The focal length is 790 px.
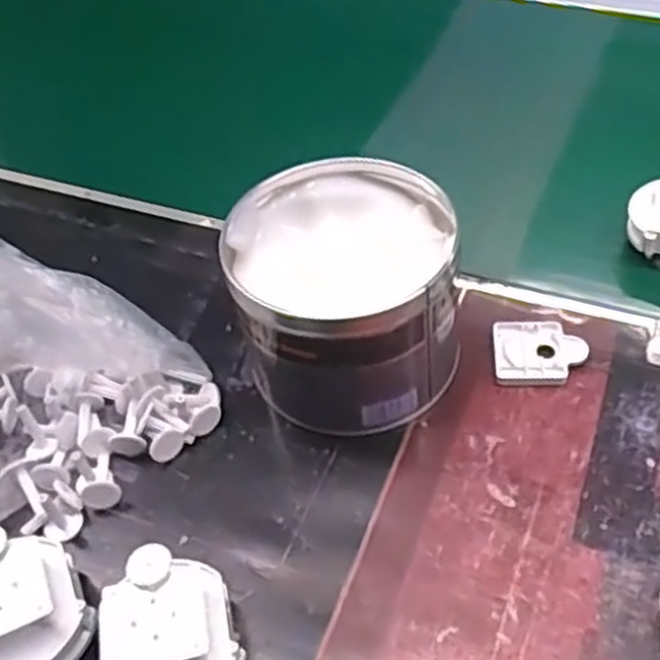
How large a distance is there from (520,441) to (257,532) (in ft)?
0.507

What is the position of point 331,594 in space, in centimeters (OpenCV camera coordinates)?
(0.1, 13.3, 39.7)

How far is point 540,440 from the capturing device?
442 millimetres

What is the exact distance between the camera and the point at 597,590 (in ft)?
1.250

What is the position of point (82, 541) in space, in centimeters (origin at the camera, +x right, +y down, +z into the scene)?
(-13.6, 11.6, 44.5)

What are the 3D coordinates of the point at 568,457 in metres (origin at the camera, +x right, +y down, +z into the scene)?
(0.134, 0.071, 0.432)

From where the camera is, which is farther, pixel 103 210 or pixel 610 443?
pixel 103 210

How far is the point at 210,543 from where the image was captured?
0.420m

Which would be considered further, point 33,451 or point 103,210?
point 103,210

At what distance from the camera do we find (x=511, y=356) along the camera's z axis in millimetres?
475

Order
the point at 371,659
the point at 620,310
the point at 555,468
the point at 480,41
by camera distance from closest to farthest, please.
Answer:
the point at 371,659 < the point at 555,468 < the point at 620,310 < the point at 480,41

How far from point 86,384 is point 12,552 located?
0.418ft

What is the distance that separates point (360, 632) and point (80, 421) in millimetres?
209

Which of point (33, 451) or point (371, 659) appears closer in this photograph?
point (371, 659)

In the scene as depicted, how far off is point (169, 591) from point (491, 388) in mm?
215

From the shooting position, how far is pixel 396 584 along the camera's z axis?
0.397 meters

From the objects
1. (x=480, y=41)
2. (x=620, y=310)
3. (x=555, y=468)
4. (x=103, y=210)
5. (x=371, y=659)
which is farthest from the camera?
(x=480, y=41)

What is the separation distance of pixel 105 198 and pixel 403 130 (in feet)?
0.819

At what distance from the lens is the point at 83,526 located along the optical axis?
44.6cm

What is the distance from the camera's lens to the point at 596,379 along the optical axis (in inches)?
18.25

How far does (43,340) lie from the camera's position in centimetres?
44.0

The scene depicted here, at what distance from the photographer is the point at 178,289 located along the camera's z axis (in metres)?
0.546

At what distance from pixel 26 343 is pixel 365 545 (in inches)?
8.15
